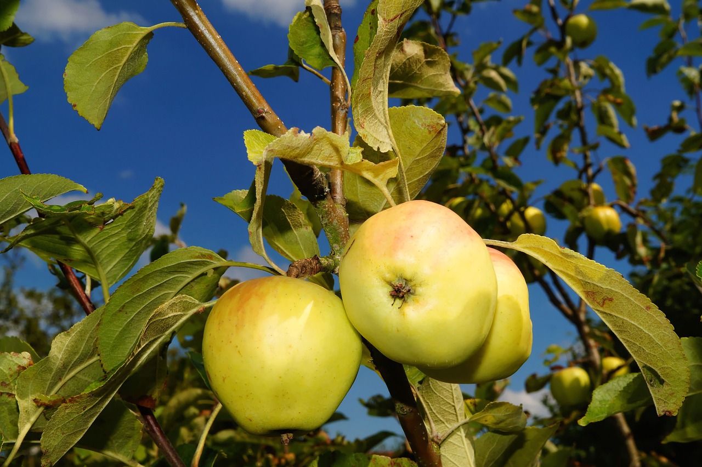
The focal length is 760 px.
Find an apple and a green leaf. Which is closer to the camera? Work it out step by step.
Apple: at (419, 285), depth ≈ 29.6 cm
Green leaf: at (620, 316), depth ≈ 32.6 cm
Compare the depths: 29.6 < 32.6
Closer: apple
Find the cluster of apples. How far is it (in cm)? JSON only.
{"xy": [379, 304], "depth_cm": 29.8}
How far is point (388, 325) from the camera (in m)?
0.30
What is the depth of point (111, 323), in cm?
34.3
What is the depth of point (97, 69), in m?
0.41
